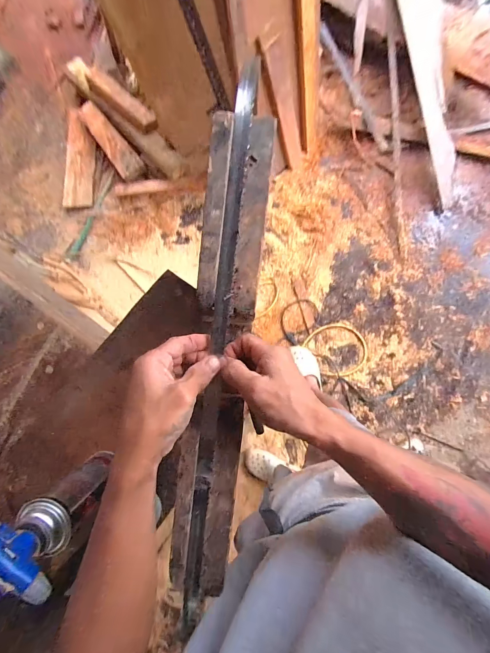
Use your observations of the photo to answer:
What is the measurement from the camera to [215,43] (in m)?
1.01

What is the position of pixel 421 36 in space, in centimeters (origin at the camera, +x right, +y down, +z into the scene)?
(66.8, -110.3, 132.8)

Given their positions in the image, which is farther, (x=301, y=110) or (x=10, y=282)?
(x=301, y=110)

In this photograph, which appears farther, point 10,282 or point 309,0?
point 309,0

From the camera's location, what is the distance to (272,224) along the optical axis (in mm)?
1421

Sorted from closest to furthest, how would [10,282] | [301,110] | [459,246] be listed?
[10,282], [301,110], [459,246]

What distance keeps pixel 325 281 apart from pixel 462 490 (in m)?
1.17

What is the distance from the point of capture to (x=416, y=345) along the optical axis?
1340mm

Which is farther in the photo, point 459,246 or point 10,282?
point 459,246

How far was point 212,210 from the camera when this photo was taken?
34.0 centimetres

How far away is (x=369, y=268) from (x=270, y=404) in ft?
4.07

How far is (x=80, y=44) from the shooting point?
1.53m

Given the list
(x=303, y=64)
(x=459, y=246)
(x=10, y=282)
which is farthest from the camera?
(x=459, y=246)

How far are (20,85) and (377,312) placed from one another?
196.1cm

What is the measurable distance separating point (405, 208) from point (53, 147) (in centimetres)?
163.5

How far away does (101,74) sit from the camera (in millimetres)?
1370

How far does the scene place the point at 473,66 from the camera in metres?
1.33

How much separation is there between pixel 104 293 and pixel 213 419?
1272 millimetres

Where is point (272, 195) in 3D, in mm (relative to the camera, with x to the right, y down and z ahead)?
(113, -576, 1438)

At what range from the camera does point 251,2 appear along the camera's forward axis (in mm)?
861

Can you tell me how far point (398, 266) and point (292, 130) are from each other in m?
0.70

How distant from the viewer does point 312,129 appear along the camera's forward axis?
4.429 feet

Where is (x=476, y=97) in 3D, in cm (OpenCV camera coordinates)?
(91.6, -90.2, 138.1)
